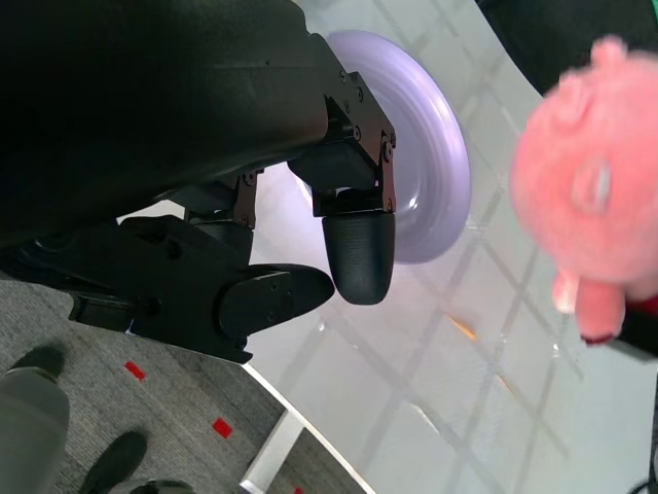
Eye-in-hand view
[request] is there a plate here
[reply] Yes.
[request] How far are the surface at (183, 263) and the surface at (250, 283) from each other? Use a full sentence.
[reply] Measured in 3D, the distance from the surface at (183, 263) to the surface at (250, 283) is 20 millimetres.
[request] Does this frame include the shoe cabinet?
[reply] No.
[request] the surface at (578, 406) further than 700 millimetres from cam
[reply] No.
